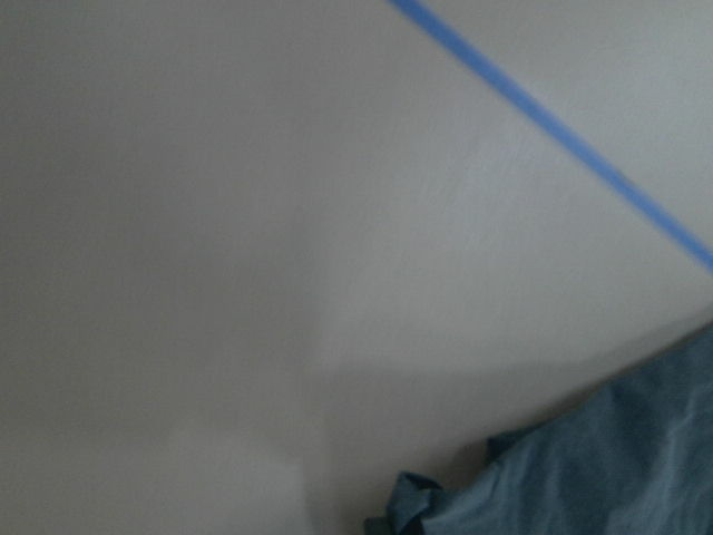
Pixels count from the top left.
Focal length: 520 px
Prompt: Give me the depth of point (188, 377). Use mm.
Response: Close to 186 millimetres.

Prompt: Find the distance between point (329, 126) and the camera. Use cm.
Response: The depth is 21.7 centimetres.

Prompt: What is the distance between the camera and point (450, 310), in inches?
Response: It's roughly 9.0 inches from the lens.

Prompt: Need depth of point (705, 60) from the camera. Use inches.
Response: The camera is 12.3 inches from point (705, 60).

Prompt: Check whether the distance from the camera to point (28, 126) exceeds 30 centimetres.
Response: nope

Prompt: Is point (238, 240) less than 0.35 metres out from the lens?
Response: yep

